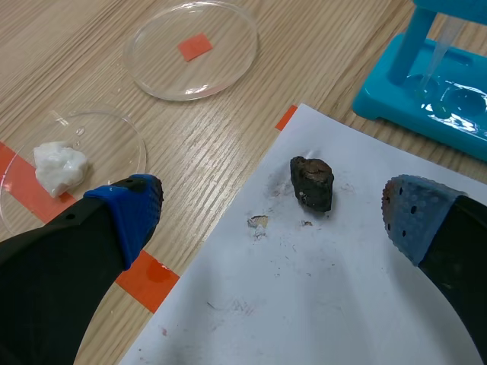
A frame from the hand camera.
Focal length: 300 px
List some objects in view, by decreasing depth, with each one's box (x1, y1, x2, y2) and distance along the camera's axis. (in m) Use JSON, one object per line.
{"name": "clear petri dish", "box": [124, 1, 258, 100], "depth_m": 0.209}
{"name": "clear petri dish", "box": [0, 104, 146, 236], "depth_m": 0.180}
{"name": "orange tape strip", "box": [0, 142, 76, 223], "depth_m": 0.178}
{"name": "orange tape strip", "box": [275, 105, 298, 131], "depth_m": 0.173}
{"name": "white cotton ball", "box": [33, 141, 88, 198], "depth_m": 0.164}
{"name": "orange tape strip", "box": [116, 250, 179, 313], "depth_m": 0.144}
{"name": "white paper sheet", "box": [120, 105, 487, 365], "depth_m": 0.136}
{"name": "dark brown rock", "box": [290, 157, 334, 212], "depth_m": 0.133}
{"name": "clear plastic pipette", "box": [419, 17, 464, 93], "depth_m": 0.124}

